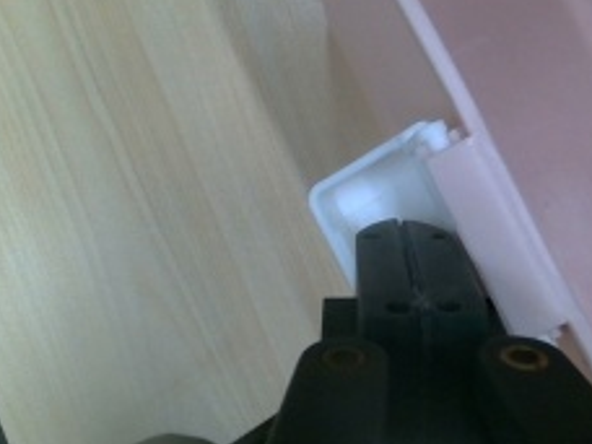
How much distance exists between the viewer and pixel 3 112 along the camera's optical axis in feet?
0.758

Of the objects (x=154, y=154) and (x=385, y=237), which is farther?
(x=154, y=154)

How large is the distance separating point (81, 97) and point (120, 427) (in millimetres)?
128

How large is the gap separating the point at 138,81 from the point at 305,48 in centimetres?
6.5

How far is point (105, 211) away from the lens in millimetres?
224

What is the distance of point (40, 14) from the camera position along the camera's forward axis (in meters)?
0.231

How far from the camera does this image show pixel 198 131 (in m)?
0.221

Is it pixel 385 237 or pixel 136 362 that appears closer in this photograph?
pixel 385 237

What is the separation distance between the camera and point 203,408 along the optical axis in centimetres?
21.6

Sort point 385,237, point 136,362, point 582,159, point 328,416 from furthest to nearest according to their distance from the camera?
point 136,362
point 582,159
point 385,237
point 328,416

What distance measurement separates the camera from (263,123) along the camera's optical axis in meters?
0.218

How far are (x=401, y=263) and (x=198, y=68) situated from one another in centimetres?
15.4

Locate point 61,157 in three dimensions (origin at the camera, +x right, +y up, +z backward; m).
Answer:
(-0.090, 0.025, -0.227)

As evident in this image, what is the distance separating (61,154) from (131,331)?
0.073 metres

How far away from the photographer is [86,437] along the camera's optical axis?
221 millimetres

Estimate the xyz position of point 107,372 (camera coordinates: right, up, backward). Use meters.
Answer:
(-0.071, -0.058, -0.221)

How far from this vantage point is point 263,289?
215mm

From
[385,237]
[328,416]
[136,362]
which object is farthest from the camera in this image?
[136,362]

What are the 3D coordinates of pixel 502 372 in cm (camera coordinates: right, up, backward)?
(2.6, -1.9, -6.8)

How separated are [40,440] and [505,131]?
0.692 feet

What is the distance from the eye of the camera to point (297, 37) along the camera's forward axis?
217mm

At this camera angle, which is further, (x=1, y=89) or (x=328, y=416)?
(x=1, y=89)

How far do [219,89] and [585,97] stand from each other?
0.137m
